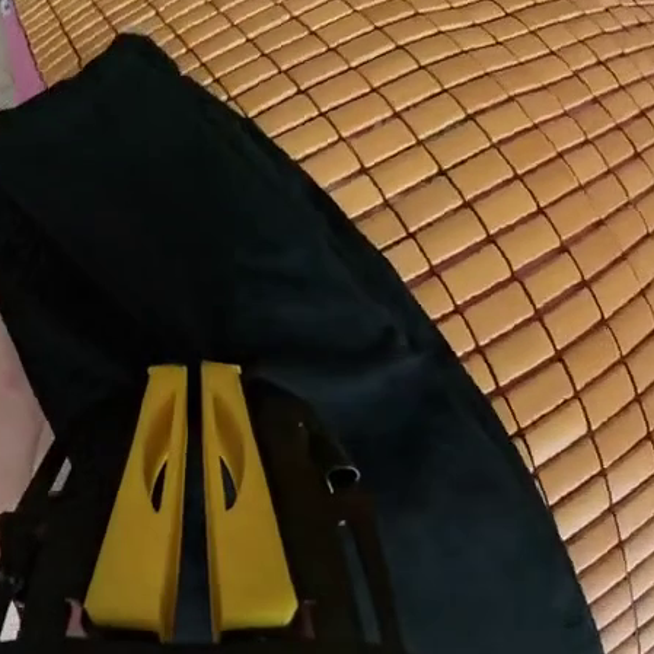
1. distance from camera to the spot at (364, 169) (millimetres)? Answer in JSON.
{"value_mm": 216}
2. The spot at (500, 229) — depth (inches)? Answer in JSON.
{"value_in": 8.2}
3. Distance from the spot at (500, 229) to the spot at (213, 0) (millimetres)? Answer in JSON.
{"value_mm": 256}
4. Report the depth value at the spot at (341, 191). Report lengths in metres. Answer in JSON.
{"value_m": 0.213}
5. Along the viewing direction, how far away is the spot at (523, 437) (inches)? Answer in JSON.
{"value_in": 7.3}
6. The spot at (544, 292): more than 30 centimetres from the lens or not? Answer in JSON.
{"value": false}
